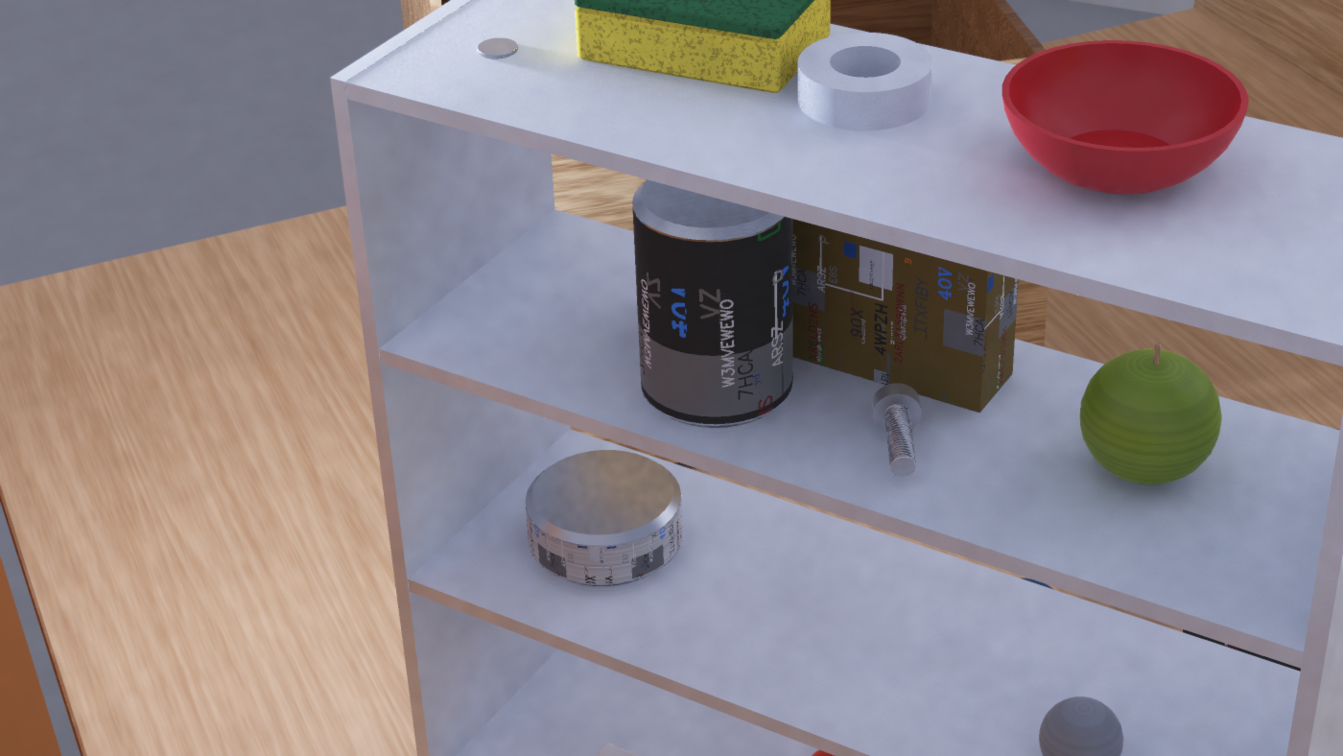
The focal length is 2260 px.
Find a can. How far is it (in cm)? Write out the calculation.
Pixel: (604, 517)
Edge pixels: (526, 520), (681, 515)
Size in the image = √((681 - 526)² + (520 - 515)²) = 155 px
Actual size ≈ 8.3 cm
Distance = focal length · actual size / size in the image = 2260 · 8.3 / 155 = 121.0 cm
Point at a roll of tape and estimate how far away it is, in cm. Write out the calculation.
Pixel: (864, 81)
Edge pixels: (798, 81), (930, 81)
Size in the image = 930 - 798 = 132 px
Actual size ≈ 5.9 cm
Distance = focal length · actual size / size in the image = 2260 · 5.9 / 132 = 101.0 cm
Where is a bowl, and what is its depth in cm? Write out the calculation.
Pixel: (1123, 113)
Edge pixels: (1007, 117), (1243, 117)
Size in the image = 1243 - 1007 = 236 px
Actual size ≈ 10.1 cm
Distance = focal length · actual size / size in the image = 2260 · 10.1 / 236 = 96.7 cm
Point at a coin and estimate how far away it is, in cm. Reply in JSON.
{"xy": [497, 48], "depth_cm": 107.9}
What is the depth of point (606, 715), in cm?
135.0
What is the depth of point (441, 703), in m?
1.29
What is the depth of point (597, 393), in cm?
110.2
